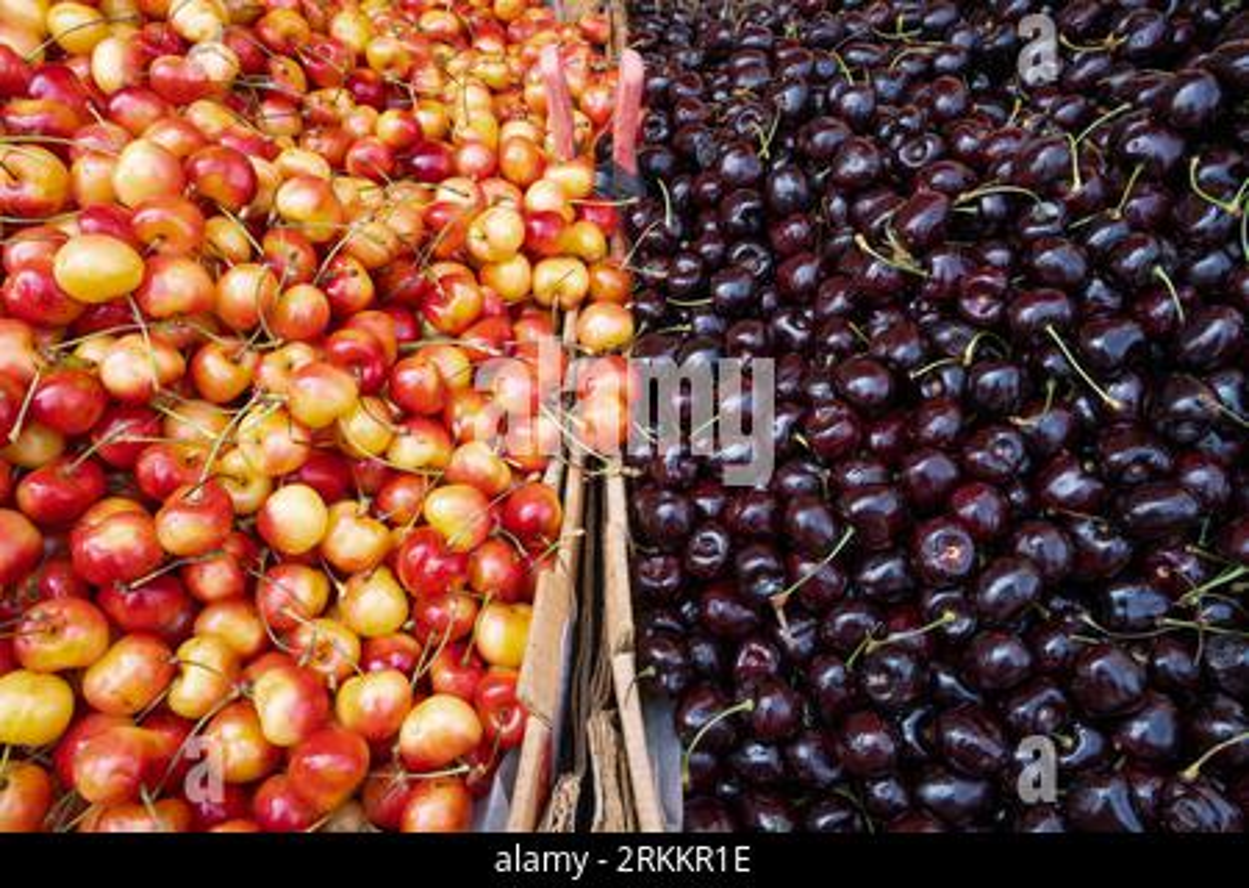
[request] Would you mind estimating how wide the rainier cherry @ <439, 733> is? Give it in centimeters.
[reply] 2.5 cm
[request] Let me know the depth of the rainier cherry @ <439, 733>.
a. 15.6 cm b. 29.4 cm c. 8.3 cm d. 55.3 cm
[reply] b. 29.4 cm
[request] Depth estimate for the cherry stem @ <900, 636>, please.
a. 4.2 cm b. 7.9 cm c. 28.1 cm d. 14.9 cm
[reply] c. 28.1 cm
